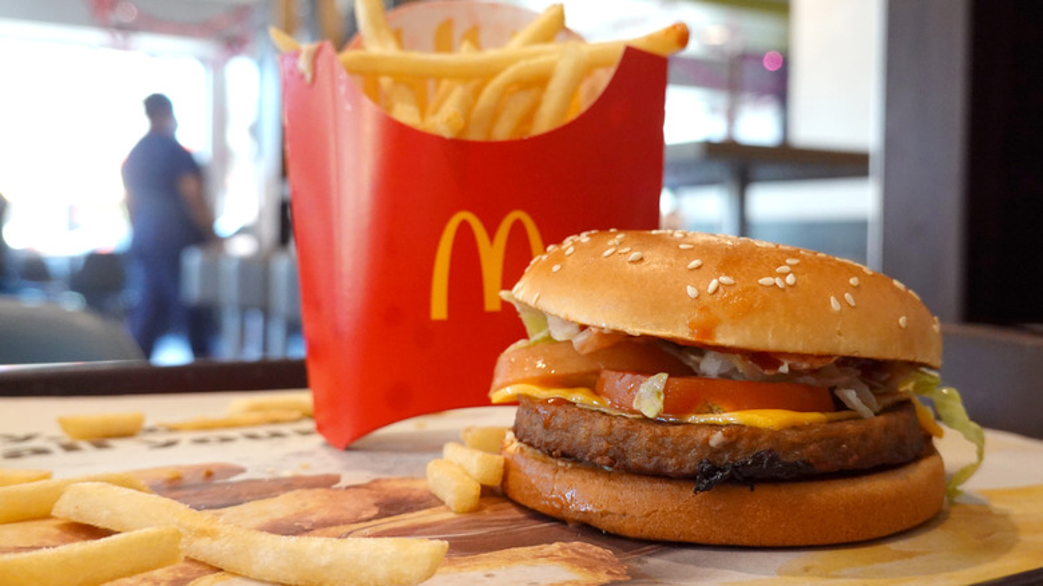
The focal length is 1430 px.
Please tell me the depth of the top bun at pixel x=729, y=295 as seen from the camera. 32.7 cm
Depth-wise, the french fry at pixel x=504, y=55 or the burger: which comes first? the burger
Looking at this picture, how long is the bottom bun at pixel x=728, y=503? 10.0 cm
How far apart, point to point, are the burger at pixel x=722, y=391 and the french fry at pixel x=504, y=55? 12.8 cm
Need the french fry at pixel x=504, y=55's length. 9.7 cm
